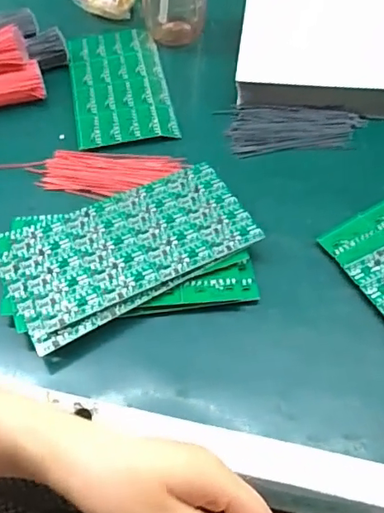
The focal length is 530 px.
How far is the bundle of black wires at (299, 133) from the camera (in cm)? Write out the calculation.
Edge pixels: (225, 134), (365, 121)
Actual size ~ 14.2 cm
Size in pixels = sqrt((365 - 225)**2 + (134 - 121)**2) = 141 px
Depth = focal length * actual size / size in pixels = 530 * 14.2 / 141 = 53.4 cm
